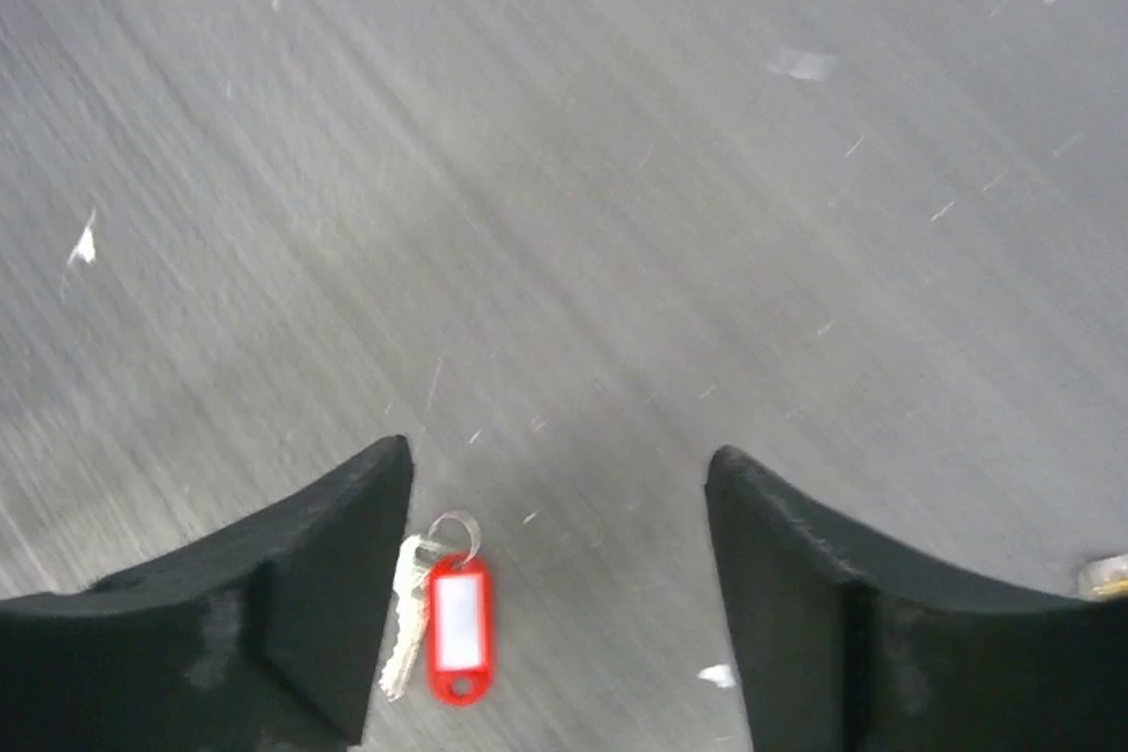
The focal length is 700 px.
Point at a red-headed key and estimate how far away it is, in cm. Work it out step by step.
Position in the image: (456, 582)
Endpoints: (458, 553), (458, 706)
Apparent span = 706 - 553 = 153 px
Physical span: about 4.9 cm
Distance = focal length * physical span / apparent span = 700 * 4.9 / 153 = 22.4 cm
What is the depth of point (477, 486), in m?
0.244
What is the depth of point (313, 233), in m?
0.264
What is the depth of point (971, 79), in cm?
28.8
